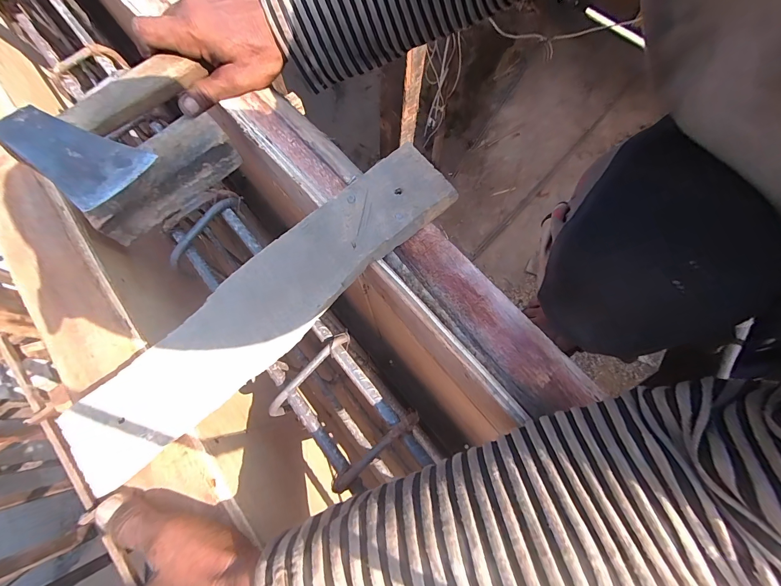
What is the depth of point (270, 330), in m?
0.255
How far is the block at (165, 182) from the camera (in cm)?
33.2
